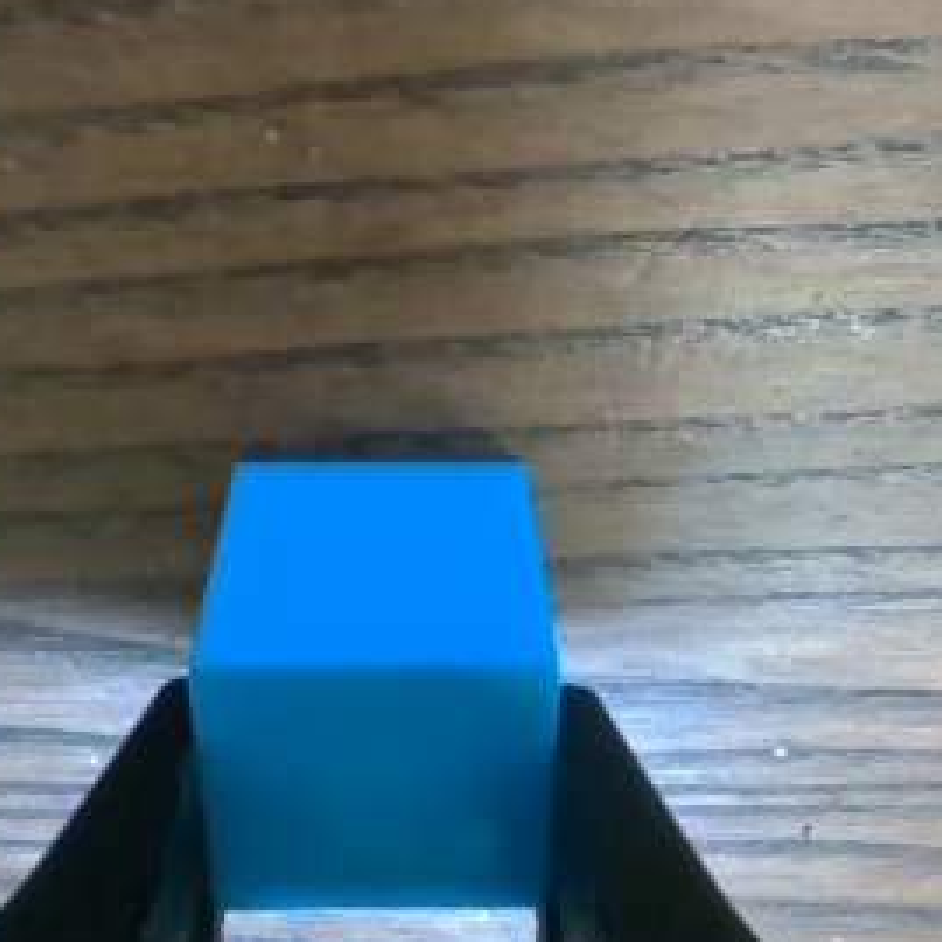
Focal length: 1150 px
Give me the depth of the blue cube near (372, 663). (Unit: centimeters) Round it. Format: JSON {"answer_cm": 8}
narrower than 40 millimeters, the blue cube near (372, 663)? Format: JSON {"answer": true}
